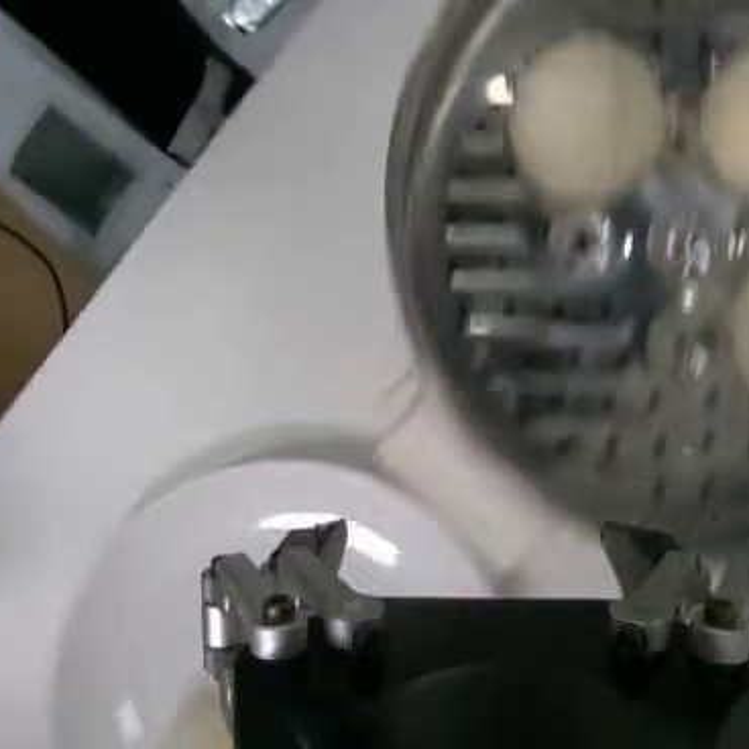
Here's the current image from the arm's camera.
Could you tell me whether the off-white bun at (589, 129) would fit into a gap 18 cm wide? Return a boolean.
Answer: True
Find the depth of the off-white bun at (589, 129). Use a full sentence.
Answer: The estimated depth of the off-white bun at (589, 129) from the camera is 30.5 cm.
